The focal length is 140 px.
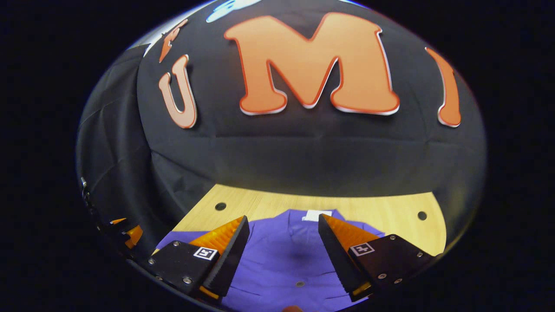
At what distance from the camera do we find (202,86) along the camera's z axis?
30.2 cm

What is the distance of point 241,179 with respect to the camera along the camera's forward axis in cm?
56.0

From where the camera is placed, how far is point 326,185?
1.471 ft

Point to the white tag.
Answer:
[317, 214]

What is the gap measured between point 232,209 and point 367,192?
1.742ft

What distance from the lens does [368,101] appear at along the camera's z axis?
0.221 m

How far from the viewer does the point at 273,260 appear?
0.913ft

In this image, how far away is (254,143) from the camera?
399 millimetres

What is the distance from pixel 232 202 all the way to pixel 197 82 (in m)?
0.536

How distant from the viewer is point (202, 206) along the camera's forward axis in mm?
539

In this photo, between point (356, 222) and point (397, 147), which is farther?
point (356, 222)

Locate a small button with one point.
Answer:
(299, 284)

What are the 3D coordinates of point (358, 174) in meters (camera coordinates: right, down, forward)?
(0.243, 0.053, 0.375)

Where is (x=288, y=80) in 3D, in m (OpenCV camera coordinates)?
(0.021, -0.184, 0.244)

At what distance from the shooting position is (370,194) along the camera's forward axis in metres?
0.427

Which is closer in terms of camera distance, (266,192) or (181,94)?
(181,94)

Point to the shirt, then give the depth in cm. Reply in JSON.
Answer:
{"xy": [282, 260], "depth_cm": 27.6}

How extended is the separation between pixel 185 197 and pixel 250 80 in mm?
818

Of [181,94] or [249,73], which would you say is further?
[181,94]

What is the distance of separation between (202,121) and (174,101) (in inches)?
7.04
